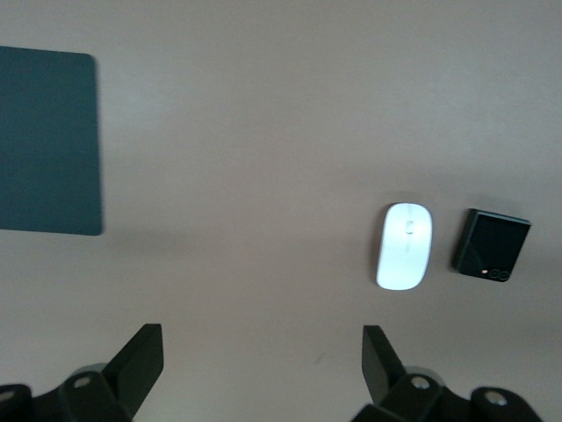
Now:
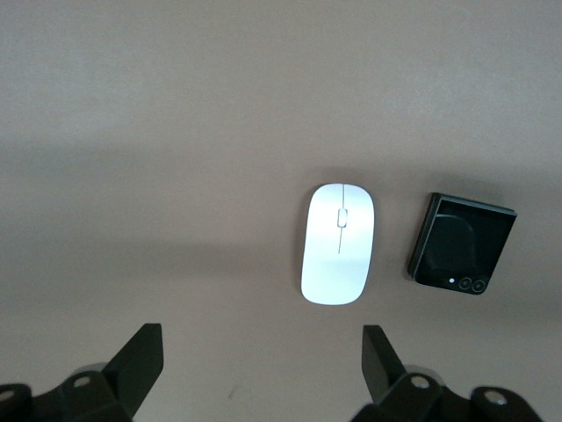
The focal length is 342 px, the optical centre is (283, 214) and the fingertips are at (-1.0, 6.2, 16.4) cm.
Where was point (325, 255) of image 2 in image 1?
[396, 253]
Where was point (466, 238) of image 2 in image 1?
[495, 241]
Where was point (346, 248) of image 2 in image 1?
[411, 248]
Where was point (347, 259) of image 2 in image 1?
[411, 256]
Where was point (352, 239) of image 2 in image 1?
[416, 242]
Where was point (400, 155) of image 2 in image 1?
[448, 182]
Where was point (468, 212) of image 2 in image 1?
[496, 222]
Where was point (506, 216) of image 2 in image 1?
[523, 225]
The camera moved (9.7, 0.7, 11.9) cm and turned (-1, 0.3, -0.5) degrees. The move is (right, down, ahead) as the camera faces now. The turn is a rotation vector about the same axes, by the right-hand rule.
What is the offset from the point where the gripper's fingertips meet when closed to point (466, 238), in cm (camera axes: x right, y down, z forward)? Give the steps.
Match in image 1: (495, 241)
Lens distortion: small, but there's too little parallax to triangulate reliably
Depth by eye: about 29.3 cm
Right of the camera = (x - centre x) * depth / focal length = (466 - 283) * 29.3 / 342 = 15.7 cm
Down from the camera = (y - centre y) * depth / focal length = (238 - 214) * 29.3 / 342 = 2.1 cm
Offset = (right, down, depth) - fingertips = (15.7, 2.1, 29.3) - (-1.0, 6.2, 16.4) = (16.7, -4.1, 12.9) cm
Between the fingers? no
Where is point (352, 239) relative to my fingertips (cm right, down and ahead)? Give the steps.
Match in image 1: (416, 242)
Lens distortion: small
Corrected for the turn = (416, 242) rotated by (1, -0.3, 0.5) degrees = (414, 237)
Parallax in x = 414 - 352 = 62 px
Pixels from centre = 414 - 283 = 131 px
Depth = (focal length * move right - pixels from centre * move ahead) / parallax = (342 * 9.7 - 131 * 11.9) / 62 = (3317.4 - 1558.9) / 62 = 1758.5 / 62 = 28.4 cm
Right of the camera = (x - centre x) * depth / focal length = (352 - 283) * 28.4 / 342 = 5.7 cm
Down from the camera = (y - centre y) * depth / focal length = (239 - 214) * 28.4 / 342 = 2.1 cm
Offset = (right, down, depth) - fingertips = (5.7, 2.1, 28.4) - (-1.0, 6.2, 16.4) = (6.7, -4.1, 12.0) cm
Between the fingers? no
